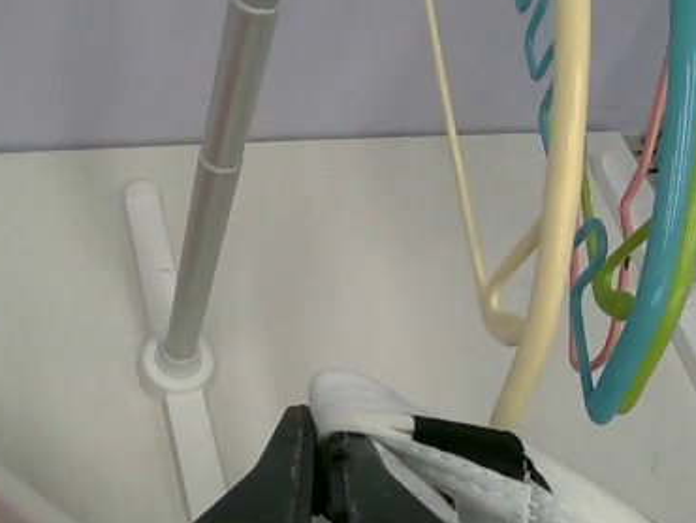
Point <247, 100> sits 36.1 cm from the camera.
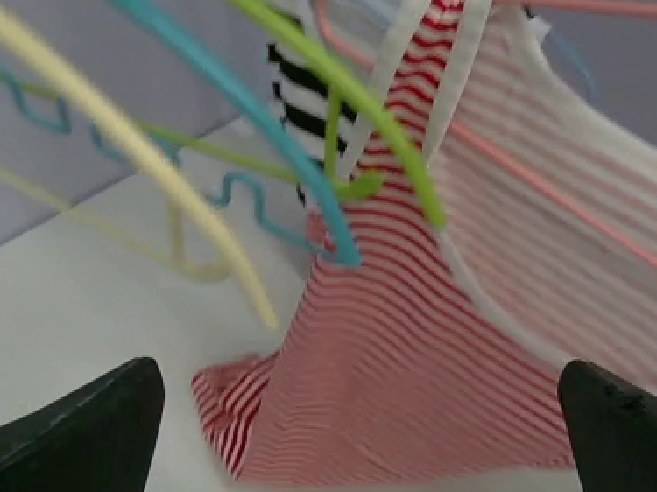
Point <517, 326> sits 34.0 cm from the camera.
